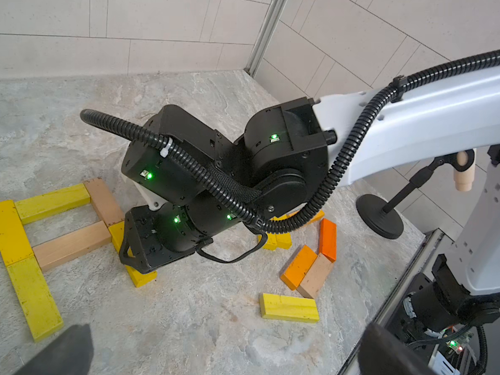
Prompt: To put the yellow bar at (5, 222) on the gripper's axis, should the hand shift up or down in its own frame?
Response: down

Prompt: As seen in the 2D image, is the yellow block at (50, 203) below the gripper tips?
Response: no

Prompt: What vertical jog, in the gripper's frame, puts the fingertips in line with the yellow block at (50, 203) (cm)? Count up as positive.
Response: -12

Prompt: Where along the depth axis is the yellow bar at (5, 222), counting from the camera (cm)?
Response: 34

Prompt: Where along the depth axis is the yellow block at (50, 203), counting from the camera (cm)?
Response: 38

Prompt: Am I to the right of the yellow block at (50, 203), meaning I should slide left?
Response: yes

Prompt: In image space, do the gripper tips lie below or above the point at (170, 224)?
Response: below

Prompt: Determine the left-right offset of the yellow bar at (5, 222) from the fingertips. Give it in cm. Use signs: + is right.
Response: -27

